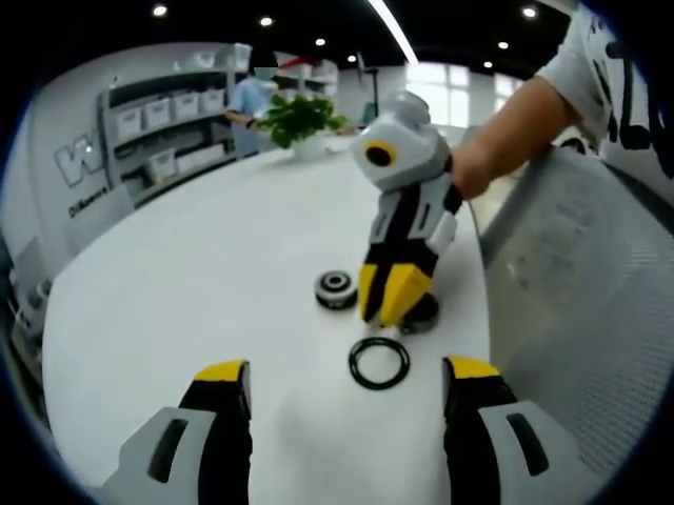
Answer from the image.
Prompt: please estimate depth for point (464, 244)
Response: Approx. 29.3 centimeters.

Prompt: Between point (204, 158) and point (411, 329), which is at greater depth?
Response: Point (204, 158).

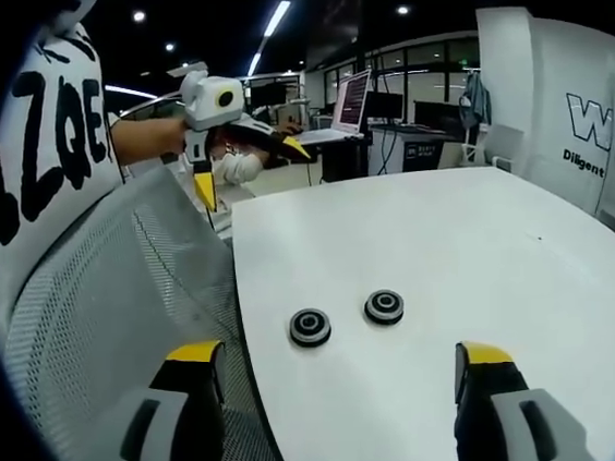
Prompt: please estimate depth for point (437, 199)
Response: Approx. 51.2 centimeters.

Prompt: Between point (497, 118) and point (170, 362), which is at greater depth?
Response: Point (497, 118).

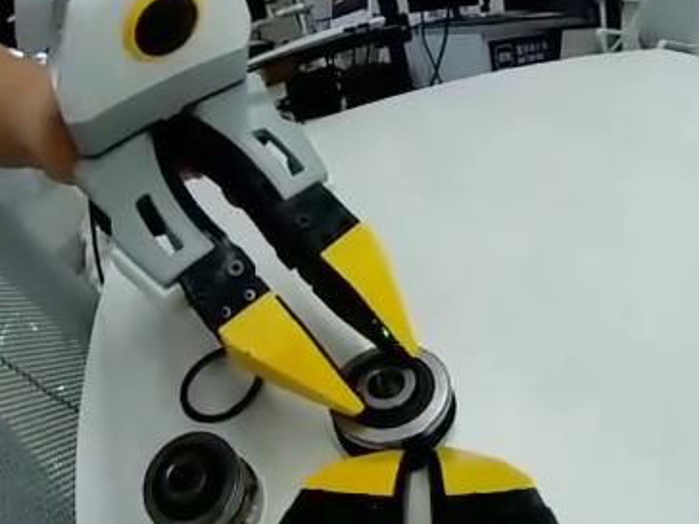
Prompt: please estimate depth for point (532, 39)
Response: Approx. 175.1 centimeters.

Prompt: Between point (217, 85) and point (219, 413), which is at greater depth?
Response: Point (219, 413).

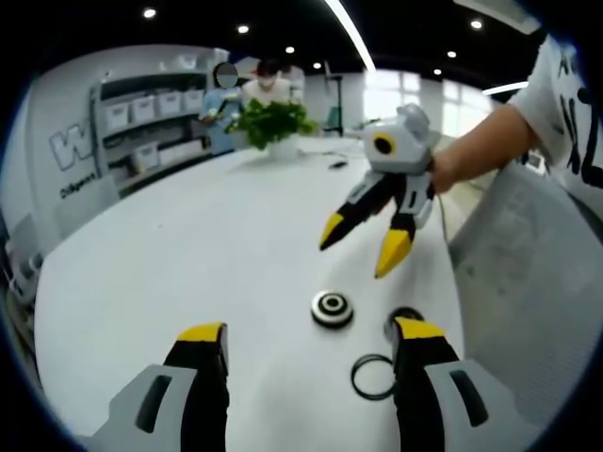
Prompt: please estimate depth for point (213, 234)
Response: Approx. 35.0 centimeters.

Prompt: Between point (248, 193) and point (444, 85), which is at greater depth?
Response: Point (444, 85).

